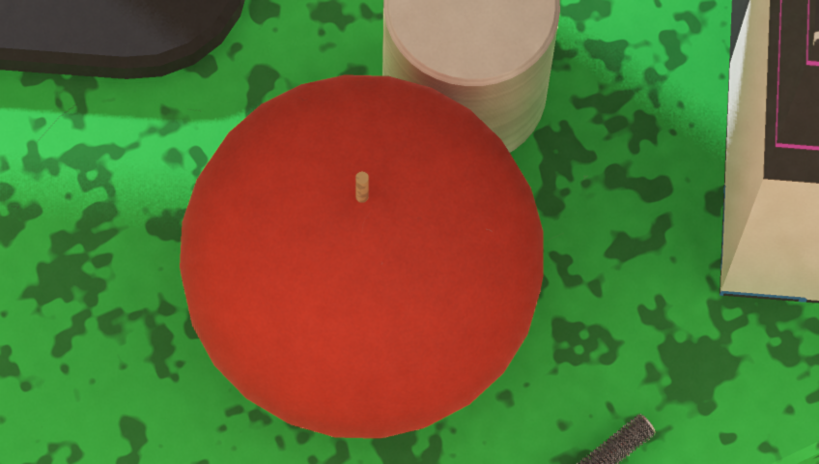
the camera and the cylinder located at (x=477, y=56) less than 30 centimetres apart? no
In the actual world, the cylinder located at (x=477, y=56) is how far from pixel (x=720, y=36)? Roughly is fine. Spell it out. eight centimetres
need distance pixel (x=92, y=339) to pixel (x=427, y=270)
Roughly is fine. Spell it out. ten centimetres
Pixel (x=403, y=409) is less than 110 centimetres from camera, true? yes
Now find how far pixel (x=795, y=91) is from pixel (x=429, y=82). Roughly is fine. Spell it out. ten centimetres
